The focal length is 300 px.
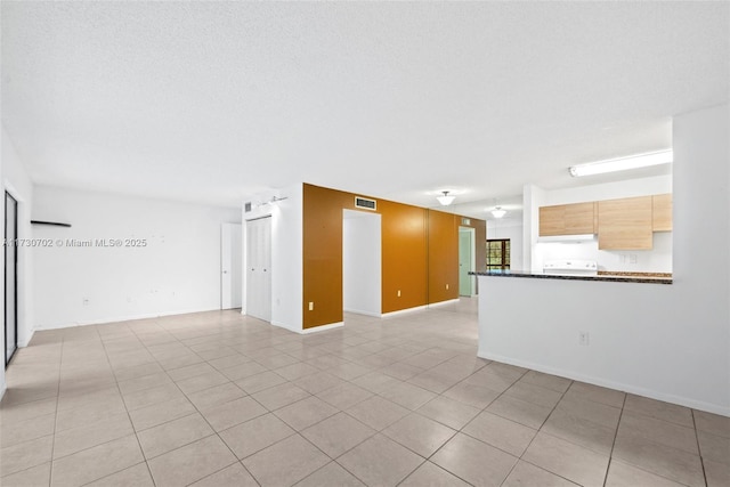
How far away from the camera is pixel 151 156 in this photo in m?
3.72

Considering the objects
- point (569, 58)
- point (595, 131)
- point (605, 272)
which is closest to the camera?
point (569, 58)

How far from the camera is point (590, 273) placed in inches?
205

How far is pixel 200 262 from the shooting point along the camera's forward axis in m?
7.14

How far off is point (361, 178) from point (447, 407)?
3.35m

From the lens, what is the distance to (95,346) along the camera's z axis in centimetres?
441

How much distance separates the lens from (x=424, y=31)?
1614 mm

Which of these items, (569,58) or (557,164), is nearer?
(569,58)

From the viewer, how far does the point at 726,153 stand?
2.45m

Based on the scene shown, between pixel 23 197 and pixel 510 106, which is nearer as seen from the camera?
pixel 510 106

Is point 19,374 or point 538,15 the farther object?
point 19,374

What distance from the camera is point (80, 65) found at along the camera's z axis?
6.28ft

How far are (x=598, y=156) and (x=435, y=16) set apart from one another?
3297mm

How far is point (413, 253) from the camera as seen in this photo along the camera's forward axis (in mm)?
7121

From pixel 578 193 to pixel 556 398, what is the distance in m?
3.84

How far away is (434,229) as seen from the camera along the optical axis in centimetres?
773

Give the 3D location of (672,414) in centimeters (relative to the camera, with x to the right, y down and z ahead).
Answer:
(251, 140, 245)

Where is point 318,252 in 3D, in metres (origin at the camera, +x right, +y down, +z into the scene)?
(-0.82, 0.16, 5.30)

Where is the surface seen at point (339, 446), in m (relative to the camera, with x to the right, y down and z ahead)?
(-0.17, 1.38, 2.04)

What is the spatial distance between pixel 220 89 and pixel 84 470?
261 cm

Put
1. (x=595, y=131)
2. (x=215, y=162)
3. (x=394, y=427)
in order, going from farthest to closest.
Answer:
1. (x=215, y=162)
2. (x=595, y=131)
3. (x=394, y=427)

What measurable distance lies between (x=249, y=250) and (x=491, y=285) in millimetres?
5037

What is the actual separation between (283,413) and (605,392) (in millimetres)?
2975
